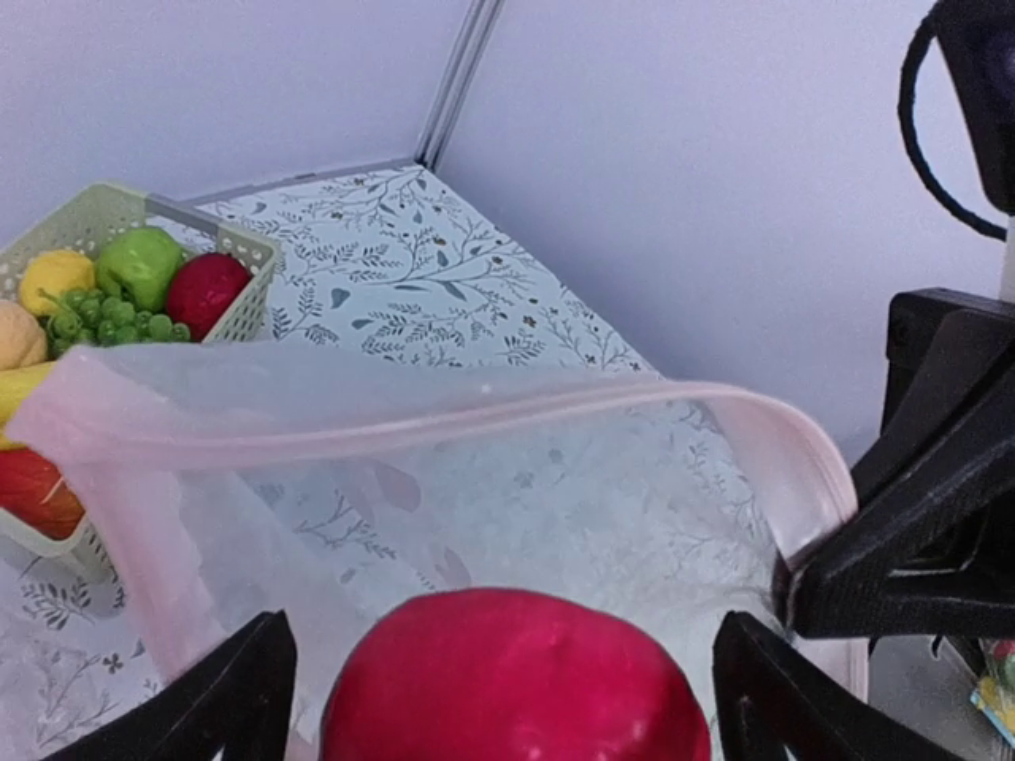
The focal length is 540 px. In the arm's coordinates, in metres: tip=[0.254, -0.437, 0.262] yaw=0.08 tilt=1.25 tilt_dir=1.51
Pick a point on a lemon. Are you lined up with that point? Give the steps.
Lemon: at (57, 270)
Going straight down, the gripper lands at: (504, 647)
Offset right in the image ≈ -0.290 m
Offset up in the image ≈ 0.247 m
Image right, in the arm's axes = (cos(yaw), sin(yaw)) = (cos(0.08), sin(0.08)) = (0.997, 0.080)
Image up, in the arm's axes = (-sin(yaw), cos(yaw)) = (-0.080, 0.997)
Move = offset right × image right + offset up × image up = -0.290 × (0.997, 0.080) + 0.247 × (-0.080, 0.997) = (-0.309, 0.223) m
New position = tip + move = (0.254, -0.437) + (-0.309, 0.223) = (-0.055, -0.214) m
Distance to move = √((-0.309)² + 0.223²) = 0.381 m
Lined up (within 0.02 m)? 0.381 ≥ 0.02, so no
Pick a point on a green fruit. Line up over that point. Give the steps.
Green fruit: at (138, 262)
Going straight down, the gripper lands at: (504, 647)
Offset right in the image ≈ -0.228 m
Offset up in the image ≈ 0.279 m
Image right, in the arm's axes = (cos(yaw), sin(yaw)) = (cos(0.08), sin(0.08)) = (0.997, 0.080)
Image up, in the arm's axes = (-sin(yaw), cos(yaw)) = (-0.080, 0.997)
Move = offset right × image right + offset up × image up = -0.228 × (0.997, 0.080) + 0.279 × (-0.080, 0.997) = (-0.250, 0.260) m
New position = tip + move = (0.254, -0.437) + (-0.250, 0.260) = (0.004, -0.177) m
Distance to move = √((-0.250)² + 0.260²) = 0.361 m
Lined up already (within 0.02 m)? 0.361 ≥ 0.02, so no
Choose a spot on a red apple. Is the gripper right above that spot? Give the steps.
Red apple: at (210, 281)
Going straight down, the gripper lands at: (504, 647)
Offset right in the image ≈ -0.162 m
Offset up in the image ≈ 0.275 m
Image right, in the arm's axes = (cos(yaw), sin(yaw)) = (cos(0.08), sin(0.08)) = (0.997, 0.080)
Image up, in the arm's axes = (-sin(yaw), cos(yaw)) = (-0.080, 0.997)
Move = offset right × image right + offset up × image up = -0.162 × (0.997, 0.080) + 0.275 × (-0.080, 0.997) = (-0.184, 0.261) m
New position = tip + move = (0.254, -0.437) + (-0.184, 0.261) = (0.070, -0.176) m
Distance to move = √((-0.184)² + 0.261²) = 0.319 m
Lined up (within 0.02 m)? 0.319 ≥ 0.02, so no
